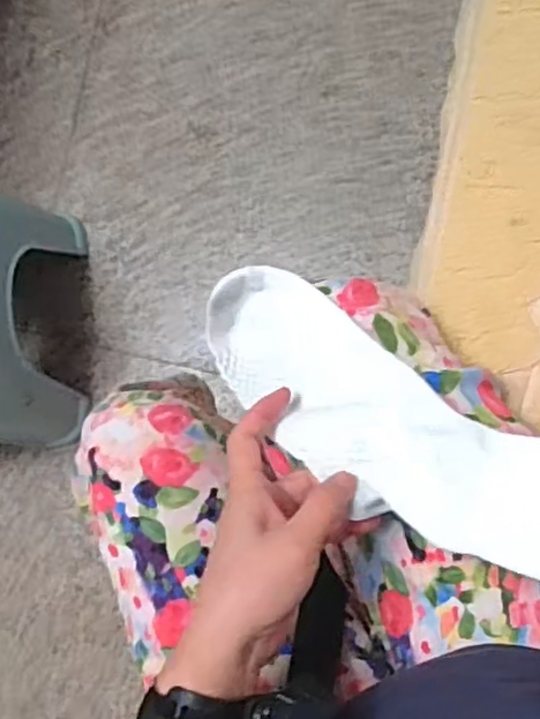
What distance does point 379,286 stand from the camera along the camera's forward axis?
475mm

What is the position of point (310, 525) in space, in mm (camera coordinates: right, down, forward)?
(22, 86, 363)

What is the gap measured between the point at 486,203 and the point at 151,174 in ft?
2.002

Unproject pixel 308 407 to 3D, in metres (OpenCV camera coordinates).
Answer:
(0.024, 0.030, 0.437)

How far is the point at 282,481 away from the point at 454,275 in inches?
8.47

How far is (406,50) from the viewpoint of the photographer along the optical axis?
0.966 meters

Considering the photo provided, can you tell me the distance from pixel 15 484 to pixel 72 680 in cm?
27.8

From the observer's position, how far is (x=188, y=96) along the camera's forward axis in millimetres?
1038

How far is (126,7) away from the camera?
1.072 meters

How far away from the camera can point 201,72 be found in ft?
3.414

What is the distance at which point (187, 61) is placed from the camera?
3.435 ft

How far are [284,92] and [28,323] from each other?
453 mm

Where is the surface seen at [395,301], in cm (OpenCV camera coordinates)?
(8.2, -3.6, 46.6)

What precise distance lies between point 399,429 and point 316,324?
3.55 inches

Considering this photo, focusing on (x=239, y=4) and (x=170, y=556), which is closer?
(x=170, y=556)

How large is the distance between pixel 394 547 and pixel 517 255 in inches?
8.88

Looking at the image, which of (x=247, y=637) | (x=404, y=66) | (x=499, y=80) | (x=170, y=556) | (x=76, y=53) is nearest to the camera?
(x=247, y=637)

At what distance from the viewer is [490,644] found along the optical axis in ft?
1.296

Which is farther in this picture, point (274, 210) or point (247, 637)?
point (274, 210)

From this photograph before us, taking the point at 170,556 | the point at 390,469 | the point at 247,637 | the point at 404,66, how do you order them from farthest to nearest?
the point at 404,66 > the point at 170,556 > the point at 390,469 > the point at 247,637

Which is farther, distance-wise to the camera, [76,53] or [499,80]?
[76,53]

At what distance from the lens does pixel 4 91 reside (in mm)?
1081

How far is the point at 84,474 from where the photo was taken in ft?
1.652
